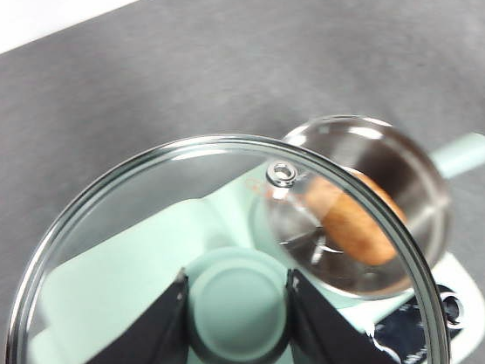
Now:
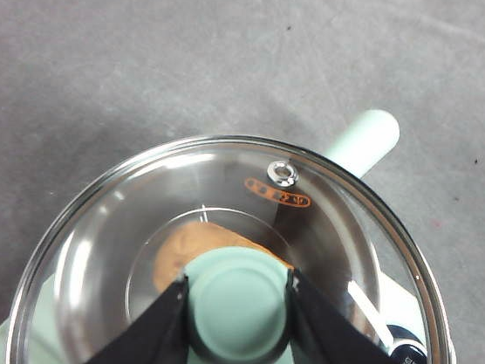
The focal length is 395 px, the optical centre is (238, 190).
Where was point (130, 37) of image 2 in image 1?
[301, 43]
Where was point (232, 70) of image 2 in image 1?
[369, 85]
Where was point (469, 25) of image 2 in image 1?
out of view
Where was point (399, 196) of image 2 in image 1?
[473, 213]
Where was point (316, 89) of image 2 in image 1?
[430, 116]
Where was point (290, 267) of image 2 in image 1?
moved
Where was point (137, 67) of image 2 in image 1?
[300, 66]
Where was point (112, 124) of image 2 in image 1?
[274, 100]
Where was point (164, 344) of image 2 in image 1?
on the gripper
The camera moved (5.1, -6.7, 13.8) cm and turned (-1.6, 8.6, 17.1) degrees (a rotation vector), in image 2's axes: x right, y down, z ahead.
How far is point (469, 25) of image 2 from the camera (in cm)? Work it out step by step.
Match in image 1: out of view, so can't triangulate
Estimated depth ≈ 47.5 cm
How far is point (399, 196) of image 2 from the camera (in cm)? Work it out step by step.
Match in image 1: (473, 213)
Lens distortion: small
With the camera's turn undone = (473, 213) rotated by (1.6, -8.6, -17.1) degrees = (395, 144)
Parallax in y = 144 − 196 = -52 px
Pixels from centre = 144 − 190 = -46 px
Depth = (focal length × move down − pixels from centre × move ahead) ÷ parallax = (395 × (-6.7) − (-46) × 13.8) ÷ (-52) = (-2646.5 − (-634.8)) ÷ (-52) = -2011.7 ÷ (-52) = 38.7 cm
